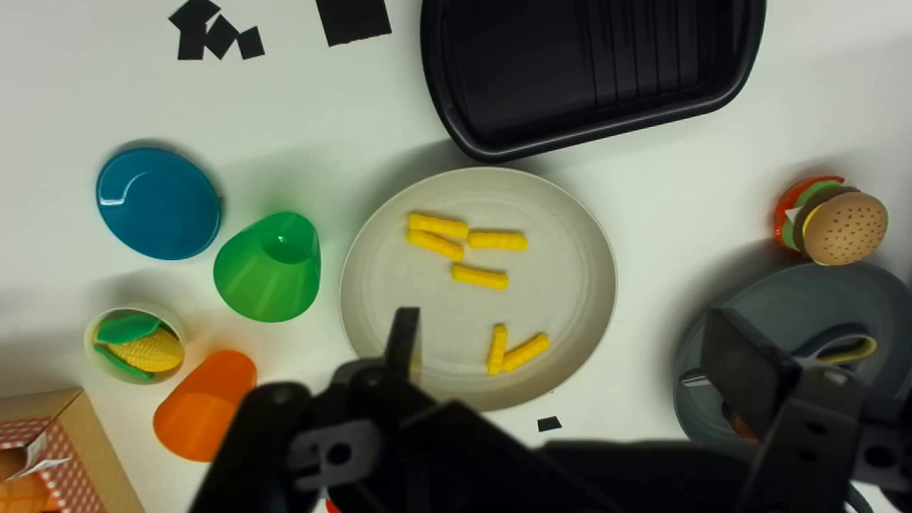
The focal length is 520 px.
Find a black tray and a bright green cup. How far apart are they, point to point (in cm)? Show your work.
Black tray: at (591, 72), depth ~ 41.5 cm
Bright green cup: at (271, 278), depth ~ 44.3 cm
Gap in the image plane ~ 31.1 cm
Depth gap = 44.3 - 41.5 = 2.8 cm
Straight-line distance = sqrt(gap in the image plane**2 + depth gap**2) = sqrt(31.1**2 + 2.8**2) = 31.2 cm
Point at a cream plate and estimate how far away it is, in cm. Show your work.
Location: (569, 285)
Edge pixels: (366, 221), (598, 345)
Size in the image = sqrt((598 - 366)**2 + (345 - 221)**2) = 263 px
Real size ~ 24.5 cm
Distance = focal length * real size / size in the image = 520 * 24.5 / 263 = 48.4 cm
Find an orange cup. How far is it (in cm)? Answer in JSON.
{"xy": [202, 406], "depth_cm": 44.3}
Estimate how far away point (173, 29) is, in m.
0.381
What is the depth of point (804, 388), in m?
0.111
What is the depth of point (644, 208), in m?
0.471
